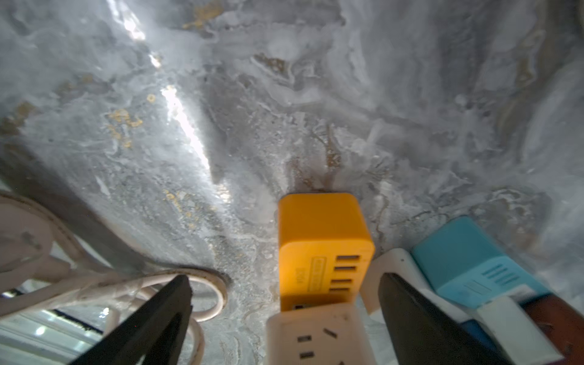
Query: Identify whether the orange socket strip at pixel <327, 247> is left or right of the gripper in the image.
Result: The side of the gripper that the orange socket strip at pixel <327, 247> is on is the right.
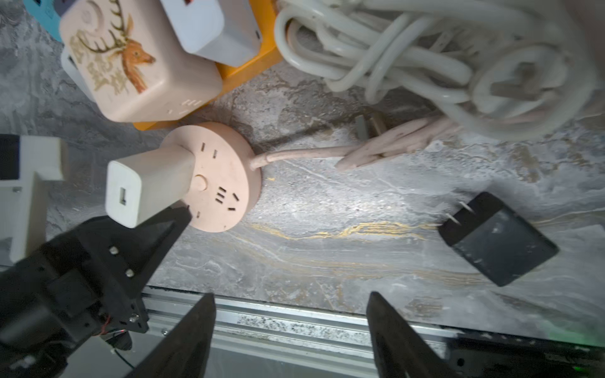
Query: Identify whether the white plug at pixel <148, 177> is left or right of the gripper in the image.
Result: The side of the gripper that the white plug at pixel <148, 177> is on is the left.
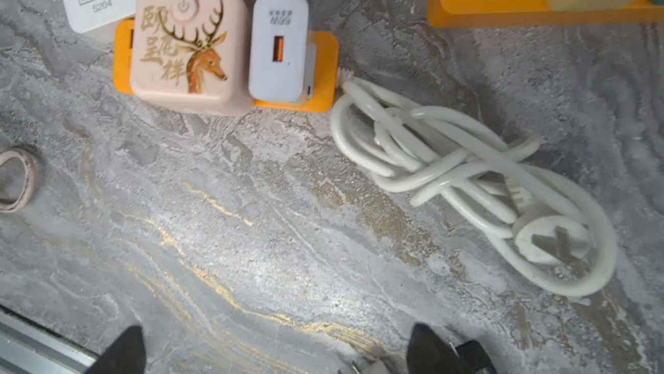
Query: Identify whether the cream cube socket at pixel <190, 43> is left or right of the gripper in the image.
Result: The side of the gripper that the cream cube socket at pixel <190, 43> is on is the left.
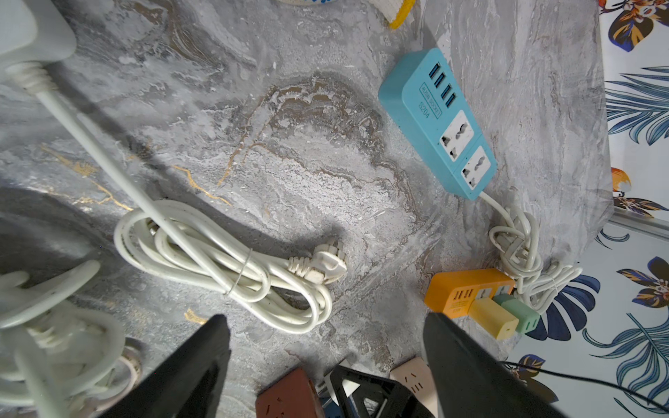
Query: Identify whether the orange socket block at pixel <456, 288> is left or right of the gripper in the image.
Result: The side of the gripper that the orange socket block at pixel <456, 288> is on is the right.
